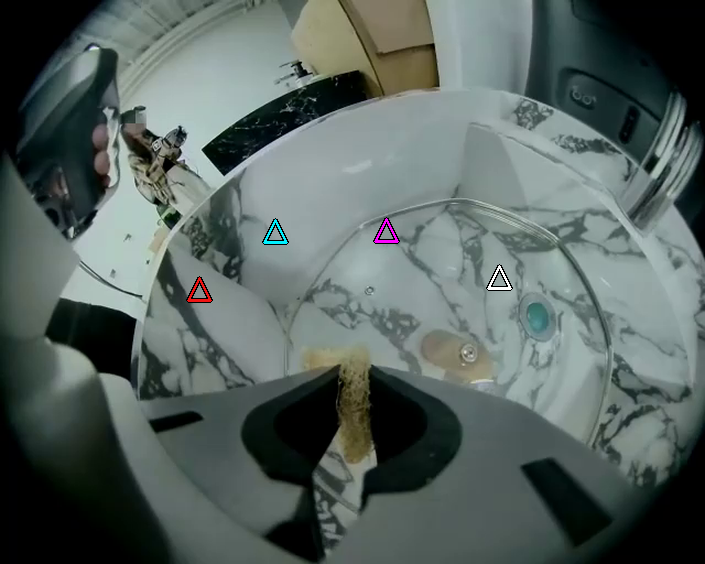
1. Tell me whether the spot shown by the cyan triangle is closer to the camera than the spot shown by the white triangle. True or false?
true
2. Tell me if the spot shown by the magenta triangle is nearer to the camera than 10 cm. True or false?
false
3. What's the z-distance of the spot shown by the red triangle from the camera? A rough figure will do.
approx. 11 cm
